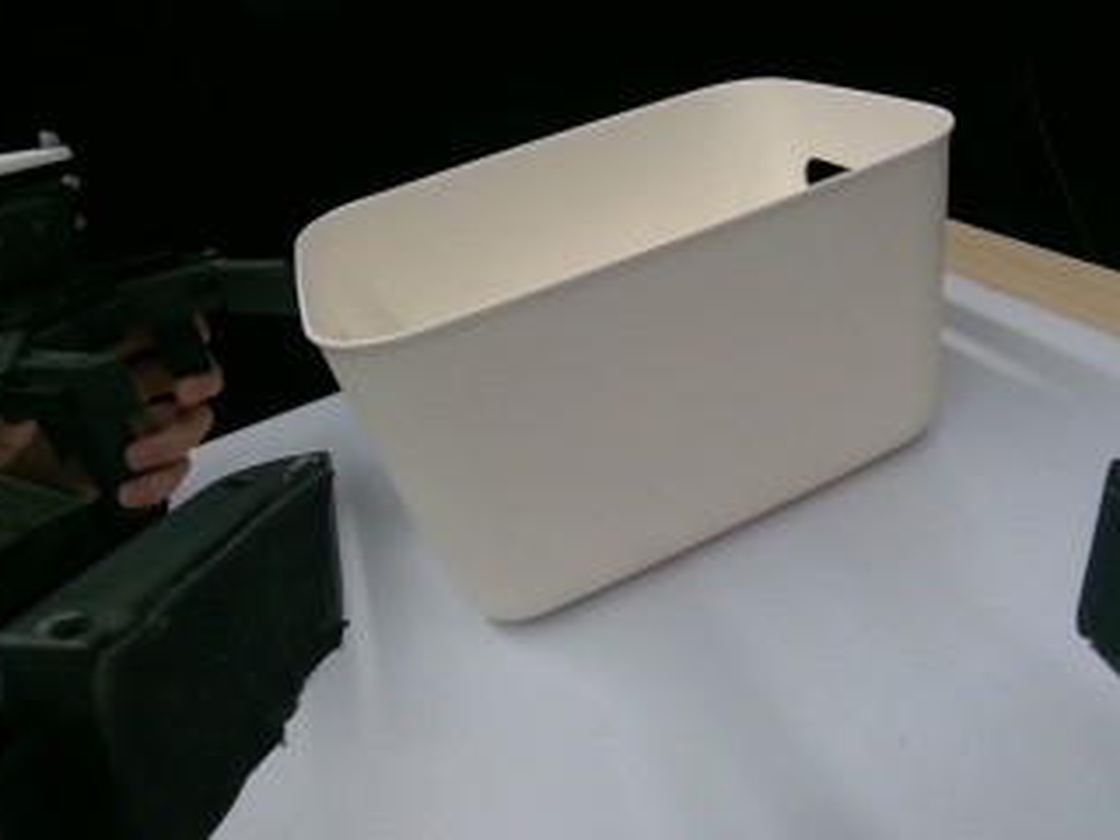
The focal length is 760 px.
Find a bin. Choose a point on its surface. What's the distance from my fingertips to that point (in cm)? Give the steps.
Where the fingertips would meet: at (692, 464), depth ~ 11.2 cm
Bin: at (663, 369), depth ~ 27.6 cm
Forward = object depth - fingertip depth = 27.6 - 11.2 = 16.4 cm
Right of the fingertips ~ 0.2 cm
Down from the fingertips ~ -2.5 cm
Straight-line distance = sqrt(forward**2 + right**2 + down**2) = sqrt(16.4**2 + 0.2**2 + (-2.5)**2) = 16.6 cm
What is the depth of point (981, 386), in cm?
39.2
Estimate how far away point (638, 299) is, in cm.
25.7
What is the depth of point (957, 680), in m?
0.26
